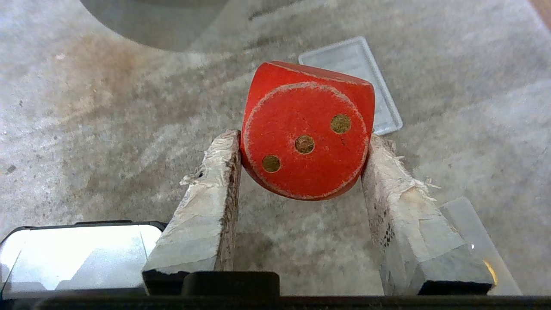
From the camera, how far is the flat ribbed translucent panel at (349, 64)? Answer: About 71.3cm.
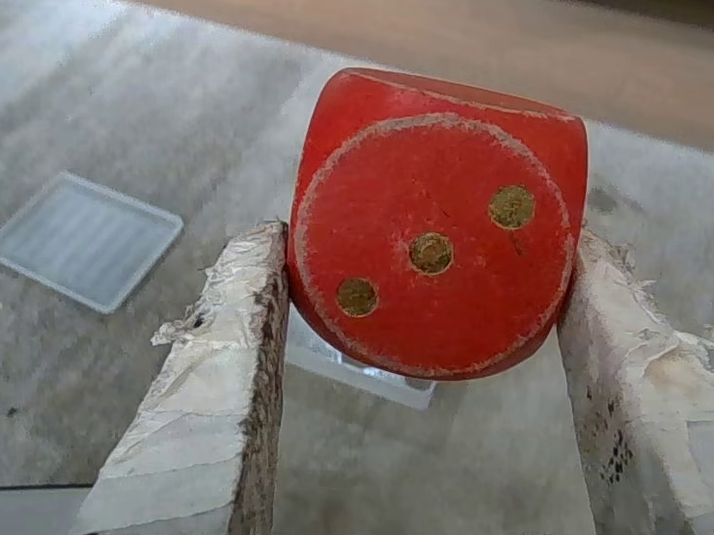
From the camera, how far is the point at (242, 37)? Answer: About 122.4cm.
